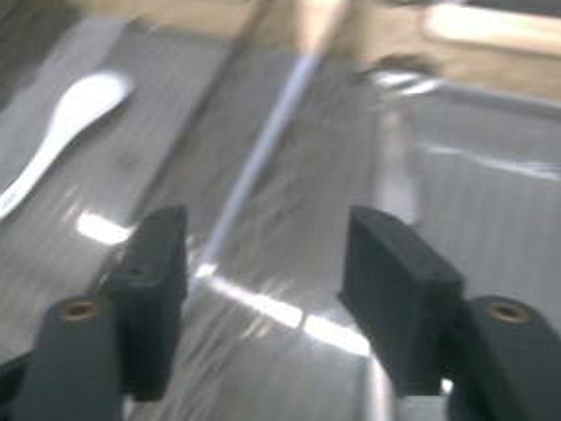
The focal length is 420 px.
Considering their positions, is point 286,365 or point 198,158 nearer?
point 286,365

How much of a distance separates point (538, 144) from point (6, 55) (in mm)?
380

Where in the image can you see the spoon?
(59, 138)

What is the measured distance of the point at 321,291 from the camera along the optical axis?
0.706ft

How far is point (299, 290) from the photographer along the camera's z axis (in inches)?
8.52

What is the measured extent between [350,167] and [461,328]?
7.21 inches

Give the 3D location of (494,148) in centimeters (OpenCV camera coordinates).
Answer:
(11.6, -3.4, 24.6)

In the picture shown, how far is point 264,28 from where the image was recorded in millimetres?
290

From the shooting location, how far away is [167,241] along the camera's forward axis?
0.08 m

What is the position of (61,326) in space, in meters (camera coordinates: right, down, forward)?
(-0.033, 0.018, 0.060)

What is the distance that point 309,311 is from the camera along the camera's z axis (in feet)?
0.69

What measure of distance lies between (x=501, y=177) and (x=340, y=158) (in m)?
0.08

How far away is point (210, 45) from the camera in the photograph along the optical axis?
30.5cm

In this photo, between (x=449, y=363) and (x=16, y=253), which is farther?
(x=16, y=253)

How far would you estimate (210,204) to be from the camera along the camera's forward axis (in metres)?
0.24

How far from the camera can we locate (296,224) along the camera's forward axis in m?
0.23

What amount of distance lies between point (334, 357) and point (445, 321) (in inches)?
5.41
